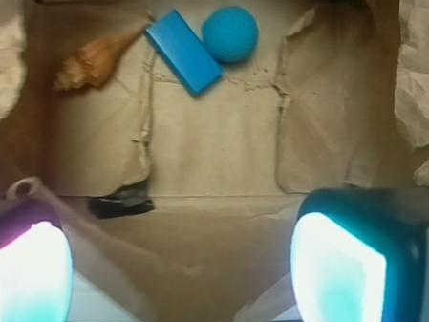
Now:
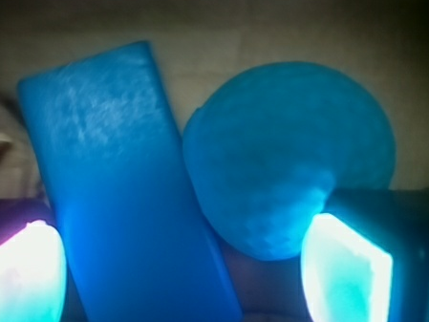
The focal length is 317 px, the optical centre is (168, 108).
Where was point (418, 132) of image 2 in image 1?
[270, 20]
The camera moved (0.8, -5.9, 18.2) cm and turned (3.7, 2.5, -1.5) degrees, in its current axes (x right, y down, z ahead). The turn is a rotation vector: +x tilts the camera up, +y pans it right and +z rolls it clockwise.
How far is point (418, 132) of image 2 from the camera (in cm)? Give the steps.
Same point in image 1: (270, 20)
Lens distortion: too large to triangulate
Depth ≈ 7.7 cm
